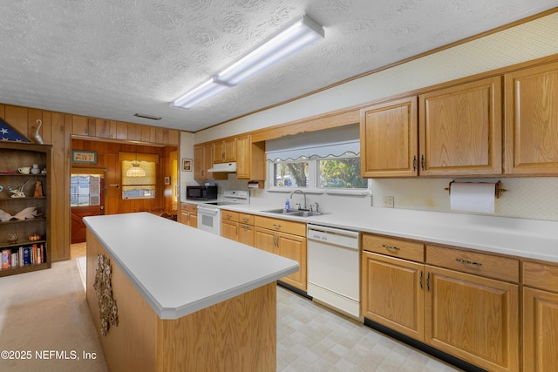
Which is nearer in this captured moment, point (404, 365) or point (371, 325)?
point (404, 365)

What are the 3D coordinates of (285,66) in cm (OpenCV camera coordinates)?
(6, -114, 237)

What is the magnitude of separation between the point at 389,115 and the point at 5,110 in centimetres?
502

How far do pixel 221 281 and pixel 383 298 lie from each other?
5.42ft

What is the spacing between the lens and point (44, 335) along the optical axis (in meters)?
2.10

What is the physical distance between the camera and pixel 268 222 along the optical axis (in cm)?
309

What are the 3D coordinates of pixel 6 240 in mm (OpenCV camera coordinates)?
(-3936, 781, 3584)

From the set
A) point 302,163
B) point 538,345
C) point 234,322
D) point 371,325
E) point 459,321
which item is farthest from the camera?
point 302,163

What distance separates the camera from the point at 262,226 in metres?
3.17

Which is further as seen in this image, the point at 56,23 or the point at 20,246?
the point at 20,246

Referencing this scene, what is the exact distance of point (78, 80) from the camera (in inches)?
106

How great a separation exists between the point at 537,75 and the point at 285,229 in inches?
93.4

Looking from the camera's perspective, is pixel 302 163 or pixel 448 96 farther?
pixel 302 163

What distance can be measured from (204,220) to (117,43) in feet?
9.51

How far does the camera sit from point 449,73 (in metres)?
1.99

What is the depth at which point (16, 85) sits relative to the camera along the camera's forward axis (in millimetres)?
2824

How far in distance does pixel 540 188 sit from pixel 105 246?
292cm

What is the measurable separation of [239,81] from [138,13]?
1077 millimetres

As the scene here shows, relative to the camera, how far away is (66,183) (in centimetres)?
397

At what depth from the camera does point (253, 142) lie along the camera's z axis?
3836mm

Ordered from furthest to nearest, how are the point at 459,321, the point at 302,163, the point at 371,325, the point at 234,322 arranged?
the point at 302,163 → the point at 371,325 → the point at 459,321 → the point at 234,322

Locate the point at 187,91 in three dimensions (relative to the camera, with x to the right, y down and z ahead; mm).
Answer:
(-1127, -1165, 3041)

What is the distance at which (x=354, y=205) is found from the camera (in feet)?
9.28
